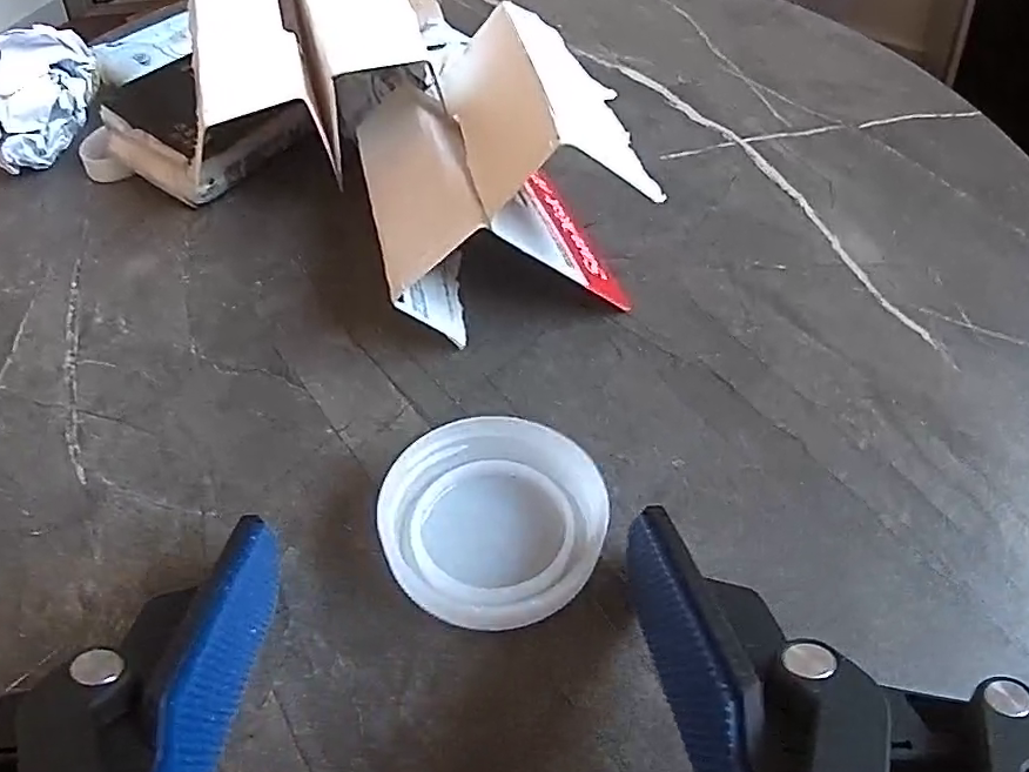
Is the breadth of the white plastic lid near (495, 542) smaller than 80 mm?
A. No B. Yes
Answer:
B
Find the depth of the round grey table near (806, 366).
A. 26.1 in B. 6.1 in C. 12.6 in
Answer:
B
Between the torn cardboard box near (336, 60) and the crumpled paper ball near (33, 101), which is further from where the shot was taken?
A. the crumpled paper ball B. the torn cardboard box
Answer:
A
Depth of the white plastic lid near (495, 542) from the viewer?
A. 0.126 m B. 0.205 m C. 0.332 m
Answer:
A
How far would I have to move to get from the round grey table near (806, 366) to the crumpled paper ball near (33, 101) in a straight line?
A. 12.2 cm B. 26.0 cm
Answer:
B
